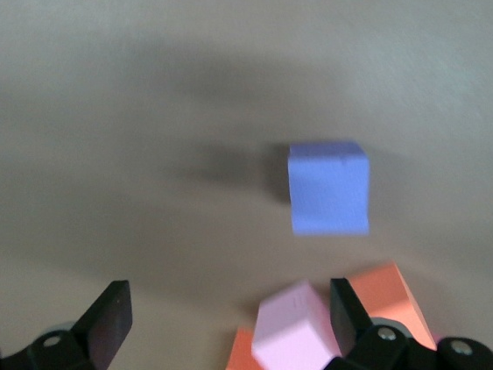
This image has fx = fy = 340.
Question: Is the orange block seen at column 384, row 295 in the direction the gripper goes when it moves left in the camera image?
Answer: no

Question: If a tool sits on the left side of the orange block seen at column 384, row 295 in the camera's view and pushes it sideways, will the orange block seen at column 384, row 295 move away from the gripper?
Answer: yes

